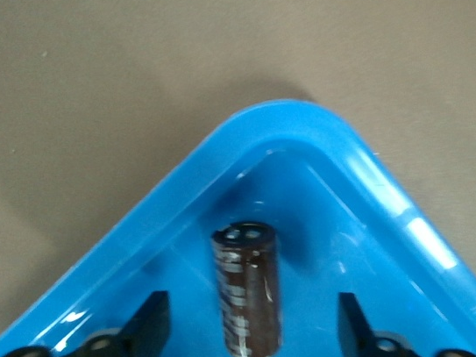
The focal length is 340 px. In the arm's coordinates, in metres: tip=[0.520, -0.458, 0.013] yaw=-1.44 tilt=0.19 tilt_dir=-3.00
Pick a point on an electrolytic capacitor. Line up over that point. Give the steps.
Electrolytic capacitor: pixel (246, 290)
Going straight down, the gripper lands at: (253, 315)
Offset right in the image ≈ -0.003 m
Offset up in the image ≈ 0.018 m
Image right, in the arm's axes = (cos(yaw), sin(yaw)) = (cos(-1.44), sin(-1.44)) = (0.130, -0.991)
Image up, in the arm's axes = (-sin(yaw), cos(yaw)) = (0.991, 0.130)
Move = offset right × image right + offset up × image up = -0.003 × (0.130, -0.991) + 0.018 × (0.991, 0.130) = (0.017, 0.005) m
Goal = tip + move = (0.520, -0.458) + (0.017, 0.005) = (0.537, -0.453) m
Distance to move = √(0.017² + 0.005²) = 0.018 m
Lined up before moving (within 0.02 m)? 0.018 < 0.02, so yes
